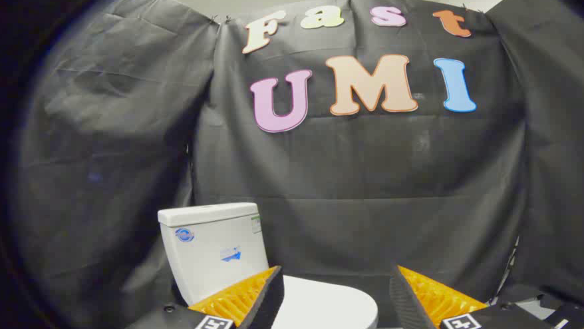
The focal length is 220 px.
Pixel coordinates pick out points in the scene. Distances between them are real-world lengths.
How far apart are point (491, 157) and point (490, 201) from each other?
0.220 m

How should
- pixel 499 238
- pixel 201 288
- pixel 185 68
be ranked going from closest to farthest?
pixel 201 288 → pixel 499 238 → pixel 185 68

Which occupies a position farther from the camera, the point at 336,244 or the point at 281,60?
the point at 281,60

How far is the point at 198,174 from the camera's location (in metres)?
0.988

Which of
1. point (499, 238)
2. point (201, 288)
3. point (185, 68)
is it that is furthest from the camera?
point (185, 68)

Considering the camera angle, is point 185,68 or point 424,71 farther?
point 185,68

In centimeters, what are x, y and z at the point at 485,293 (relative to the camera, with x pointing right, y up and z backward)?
(85.5, -68.0, -52.2)

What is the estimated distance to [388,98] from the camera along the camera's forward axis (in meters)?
0.759

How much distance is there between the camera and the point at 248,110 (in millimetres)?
1009

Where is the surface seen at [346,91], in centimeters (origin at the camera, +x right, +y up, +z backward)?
(20.1, 34.1, -81.4)

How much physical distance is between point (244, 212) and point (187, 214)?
0.692 ft

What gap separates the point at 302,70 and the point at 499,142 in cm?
94.7

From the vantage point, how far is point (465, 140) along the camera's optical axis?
66.5 cm

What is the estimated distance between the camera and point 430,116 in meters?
0.717

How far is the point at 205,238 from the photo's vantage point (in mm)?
565

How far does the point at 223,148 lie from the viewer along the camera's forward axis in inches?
39.99

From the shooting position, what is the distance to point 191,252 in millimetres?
522

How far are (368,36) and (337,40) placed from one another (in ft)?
0.473

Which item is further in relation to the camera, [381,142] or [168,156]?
[168,156]

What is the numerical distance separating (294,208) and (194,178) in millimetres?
520

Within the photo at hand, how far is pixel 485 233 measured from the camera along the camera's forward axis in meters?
0.587

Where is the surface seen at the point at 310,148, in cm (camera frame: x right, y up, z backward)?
(7.2, 7.4, -88.7)

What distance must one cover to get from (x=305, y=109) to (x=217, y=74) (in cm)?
63.4
